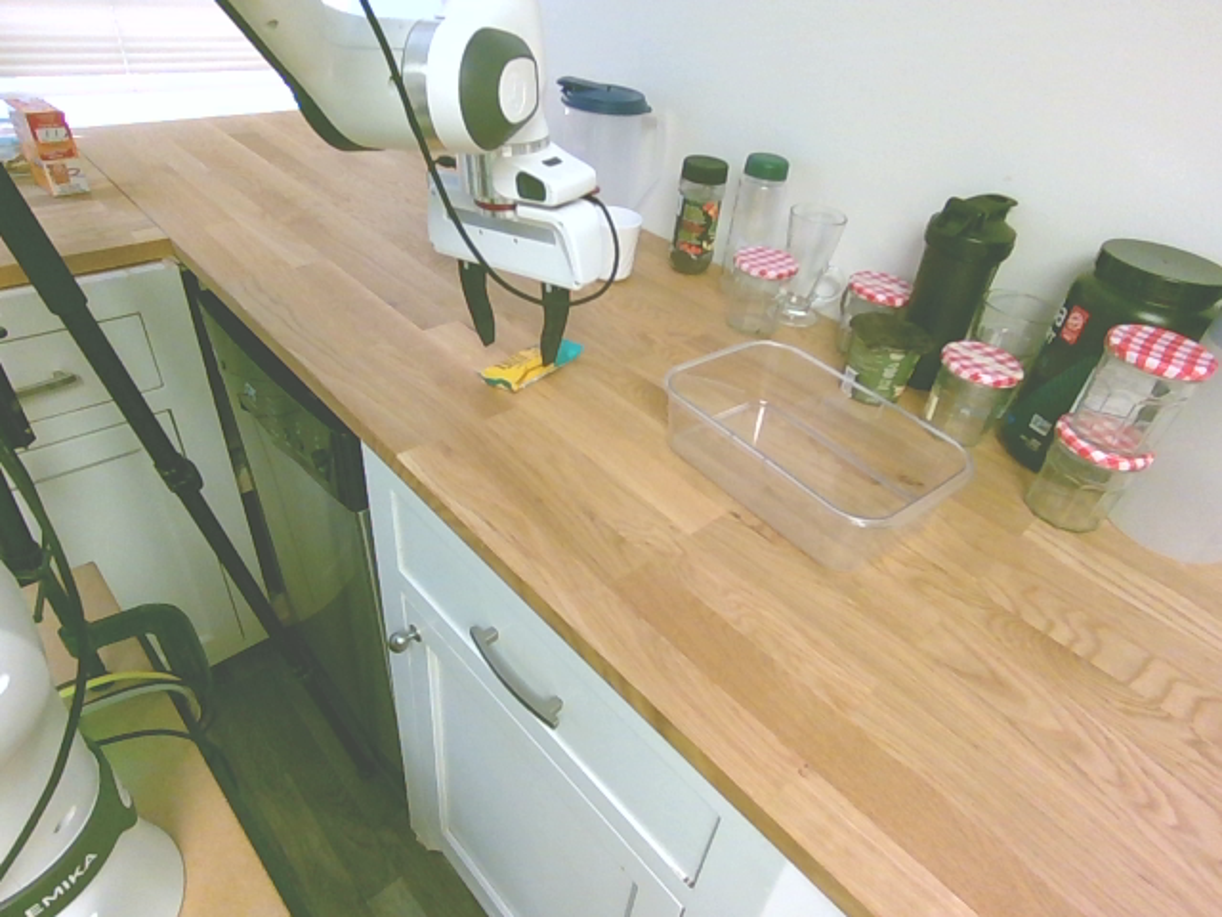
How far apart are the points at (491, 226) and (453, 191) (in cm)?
5.1
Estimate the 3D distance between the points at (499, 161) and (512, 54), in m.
0.111
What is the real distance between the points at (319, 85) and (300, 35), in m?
0.042
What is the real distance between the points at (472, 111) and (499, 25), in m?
0.079
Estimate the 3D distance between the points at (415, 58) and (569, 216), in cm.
17.6
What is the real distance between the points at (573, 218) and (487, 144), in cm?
11.1
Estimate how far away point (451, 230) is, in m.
0.753
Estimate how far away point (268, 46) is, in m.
0.512
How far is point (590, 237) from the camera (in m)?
0.679
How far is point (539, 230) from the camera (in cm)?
69.0
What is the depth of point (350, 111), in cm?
56.7
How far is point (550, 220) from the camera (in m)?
0.666
